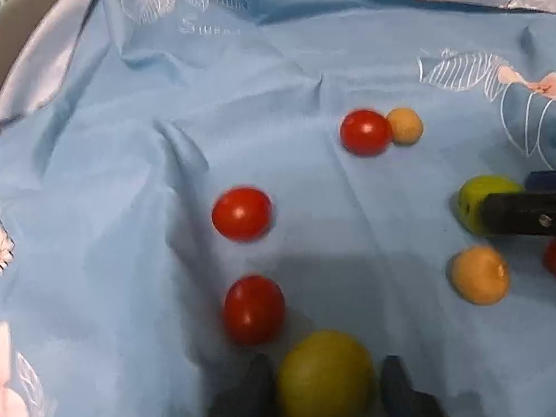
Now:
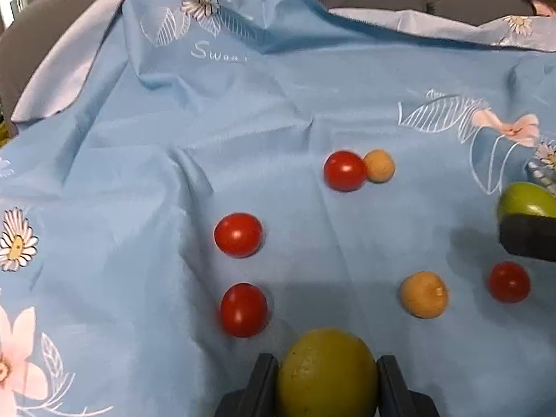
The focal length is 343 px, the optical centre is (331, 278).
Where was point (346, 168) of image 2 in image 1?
[366, 129]
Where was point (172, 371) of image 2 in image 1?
[167, 396]
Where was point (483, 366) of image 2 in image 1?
[550, 358]
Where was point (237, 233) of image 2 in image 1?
[240, 212]
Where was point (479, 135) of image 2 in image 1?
[508, 92]
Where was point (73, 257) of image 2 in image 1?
[50, 258]
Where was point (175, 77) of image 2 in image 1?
[162, 52]
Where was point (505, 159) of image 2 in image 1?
[541, 116]
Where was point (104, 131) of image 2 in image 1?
[86, 116]
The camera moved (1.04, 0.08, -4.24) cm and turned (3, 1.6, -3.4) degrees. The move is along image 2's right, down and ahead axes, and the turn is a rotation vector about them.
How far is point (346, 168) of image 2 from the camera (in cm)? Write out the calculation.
Match in image 1: (366, 129)
Lens distortion: too large to triangulate
Estimated depth ~ 23.9 cm
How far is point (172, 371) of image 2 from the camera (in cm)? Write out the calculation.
Match in image 1: (167, 396)
Lens distortion: too large to triangulate
Estimated depth ~ 15.0 cm
